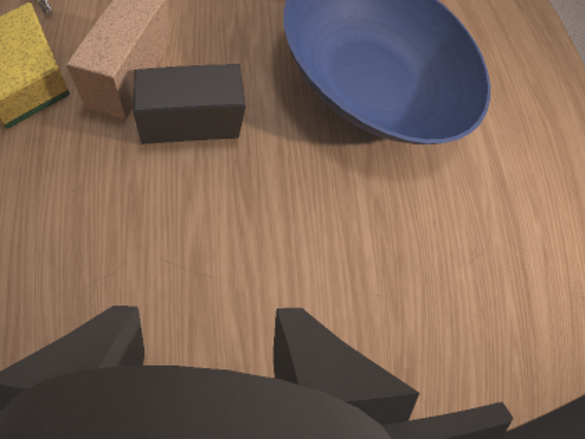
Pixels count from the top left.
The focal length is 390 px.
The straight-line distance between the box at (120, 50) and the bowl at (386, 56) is 21.8 cm.
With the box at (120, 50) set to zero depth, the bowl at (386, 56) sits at 10.8 cm.
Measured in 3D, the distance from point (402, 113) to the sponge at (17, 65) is 28.9 cm.
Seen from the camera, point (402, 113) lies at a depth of 29.9 cm.
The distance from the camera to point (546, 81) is 37.8 cm.
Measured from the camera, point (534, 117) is 35.0 cm away.
